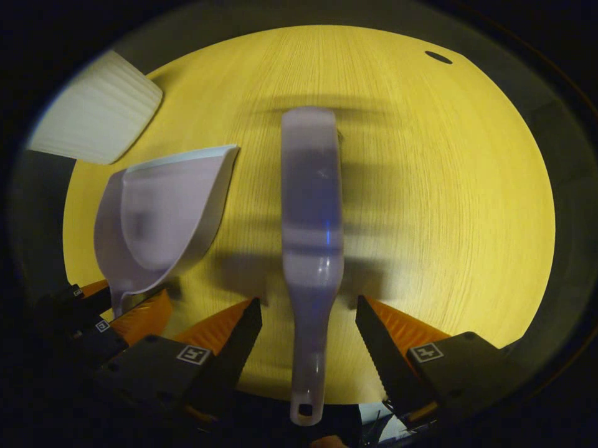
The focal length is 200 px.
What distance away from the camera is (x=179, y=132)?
0.668 ft

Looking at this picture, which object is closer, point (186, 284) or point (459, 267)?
point (459, 267)

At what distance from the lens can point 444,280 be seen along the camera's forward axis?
137mm

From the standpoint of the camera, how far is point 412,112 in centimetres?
14.8

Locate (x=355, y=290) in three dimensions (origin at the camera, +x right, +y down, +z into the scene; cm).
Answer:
(4.7, 6.3, 15.3)

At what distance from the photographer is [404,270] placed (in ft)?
0.477

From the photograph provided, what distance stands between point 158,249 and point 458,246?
314mm

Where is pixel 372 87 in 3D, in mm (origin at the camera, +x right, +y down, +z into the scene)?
(79, -170, 156)

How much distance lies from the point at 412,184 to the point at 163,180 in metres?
0.265

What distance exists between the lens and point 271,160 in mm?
174

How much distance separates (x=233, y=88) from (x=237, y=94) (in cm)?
1.8

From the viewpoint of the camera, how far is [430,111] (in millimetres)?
145

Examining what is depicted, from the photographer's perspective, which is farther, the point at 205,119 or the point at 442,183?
the point at 205,119

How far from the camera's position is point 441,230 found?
0.140m

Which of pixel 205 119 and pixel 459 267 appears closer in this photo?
pixel 459 267

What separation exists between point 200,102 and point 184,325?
13.08 inches

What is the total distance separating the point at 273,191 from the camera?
172 mm
